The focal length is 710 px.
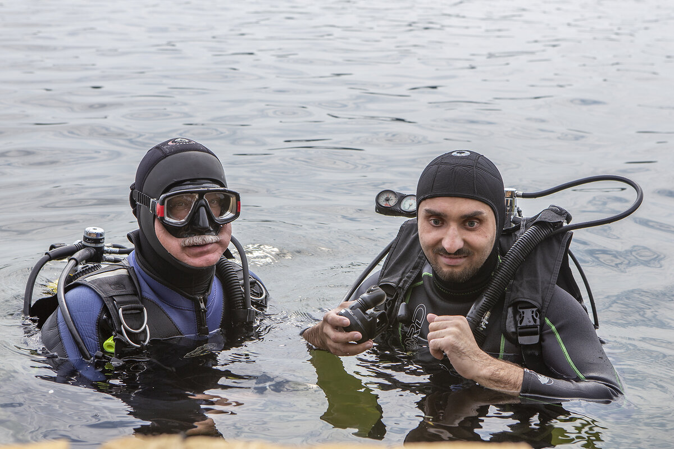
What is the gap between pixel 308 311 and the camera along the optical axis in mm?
5352

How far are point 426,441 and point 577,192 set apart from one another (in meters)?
5.91

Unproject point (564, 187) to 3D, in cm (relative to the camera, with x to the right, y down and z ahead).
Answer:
(134, -22, 417)

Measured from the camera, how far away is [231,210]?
3.97 m

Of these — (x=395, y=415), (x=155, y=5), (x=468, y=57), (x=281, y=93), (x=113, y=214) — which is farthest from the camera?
(x=155, y=5)

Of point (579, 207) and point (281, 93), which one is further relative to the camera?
point (281, 93)

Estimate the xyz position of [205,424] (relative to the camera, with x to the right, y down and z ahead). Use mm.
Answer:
(-636, 969, 3439)

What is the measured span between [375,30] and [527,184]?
12023mm

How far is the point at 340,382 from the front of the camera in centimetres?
411

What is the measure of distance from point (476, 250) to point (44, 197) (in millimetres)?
5549

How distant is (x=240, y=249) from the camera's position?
14.4ft

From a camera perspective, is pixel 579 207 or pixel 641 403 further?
pixel 579 207

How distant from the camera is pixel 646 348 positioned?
485 centimetres

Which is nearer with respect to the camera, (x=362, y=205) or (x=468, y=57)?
(x=362, y=205)

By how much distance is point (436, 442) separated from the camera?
3336mm

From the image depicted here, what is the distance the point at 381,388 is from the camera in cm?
397

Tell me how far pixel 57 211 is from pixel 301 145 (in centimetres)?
355

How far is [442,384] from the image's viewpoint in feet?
12.9

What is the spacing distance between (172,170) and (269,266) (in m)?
2.65

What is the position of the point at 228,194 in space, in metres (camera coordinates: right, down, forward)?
(-0.60, -0.17, 3.94)

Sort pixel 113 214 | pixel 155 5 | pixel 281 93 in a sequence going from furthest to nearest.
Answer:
pixel 155 5 > pixel 281 93 > pixel 113 214

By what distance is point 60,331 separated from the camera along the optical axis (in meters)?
3.71

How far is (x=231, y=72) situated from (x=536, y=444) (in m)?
11.4
